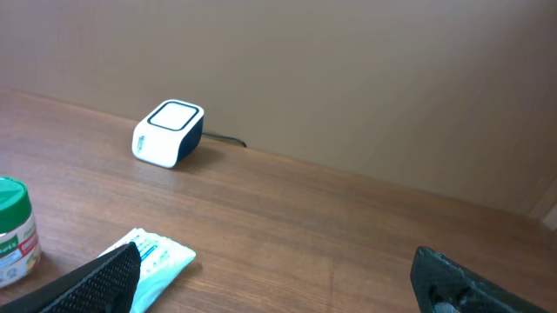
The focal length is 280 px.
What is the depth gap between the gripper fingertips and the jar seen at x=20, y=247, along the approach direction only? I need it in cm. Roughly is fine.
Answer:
around 12 centimetres
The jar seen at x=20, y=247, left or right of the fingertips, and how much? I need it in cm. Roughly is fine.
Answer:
left: 22 centimetres
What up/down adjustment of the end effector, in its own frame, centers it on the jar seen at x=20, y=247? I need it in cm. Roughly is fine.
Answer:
down: 10 centimetres
